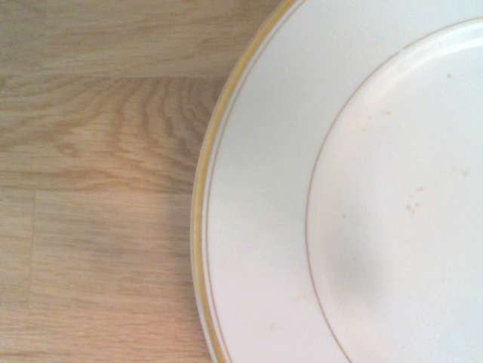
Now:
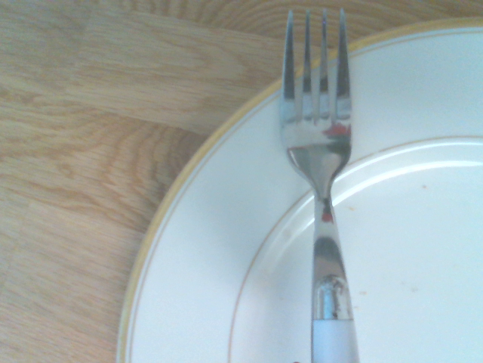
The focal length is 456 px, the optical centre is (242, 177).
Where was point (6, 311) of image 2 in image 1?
[41, 318]
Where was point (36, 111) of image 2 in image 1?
[13, 95]
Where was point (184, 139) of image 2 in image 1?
[192, 87]
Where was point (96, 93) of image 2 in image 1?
[80, 60]
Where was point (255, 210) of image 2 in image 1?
[298, 133]
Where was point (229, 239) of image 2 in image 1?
[280, 167]
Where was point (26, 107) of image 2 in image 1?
[0, 92]
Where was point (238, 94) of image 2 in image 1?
[237, 28]
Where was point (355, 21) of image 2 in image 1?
out of view
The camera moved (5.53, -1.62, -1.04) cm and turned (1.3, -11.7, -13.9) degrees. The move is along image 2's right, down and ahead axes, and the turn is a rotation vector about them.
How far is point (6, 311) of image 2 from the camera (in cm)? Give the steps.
Match in image 1: (41, 318)
Lens distortion: small
With the camera's turn undone = (41, 318) rotated by (-1.3, 11.7, 13.9) degrees = (116, 281)
Disparity in x = 116 − 6 = 110 px
Pixels from centre = 116 − 242 = -126 px
Depth = (focal length × move right − pixels from centre × move ahead) ÷ disparity = (456 × 5.53 − (-126) × (-1.04)) ÷ 110 = (2521.68 − 131.04) ÷ 110 = 2390.64 ÷ 110 = 21.7 cm
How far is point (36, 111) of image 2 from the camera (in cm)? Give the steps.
Match in image 1: (13, 95)
Lens distortion: small
With the camera's turn undone = (13, 95) rotated by (-1.3, 11.7, 13.9) degrees = (143, 73)
Disparity in x = 143 − 36 = 107 px
Pixels from centre = 143 − 242 = -99 px
Depth = (focal length × move right − pixels from centre × move ahead) ÷ disparity = (456 × 5.53 − (-99) × (-1.04)) ÷ 107 = (2521.68 − 102.96) ÷ 107 = 2418.72 ÷ 107 = 22.6 cm
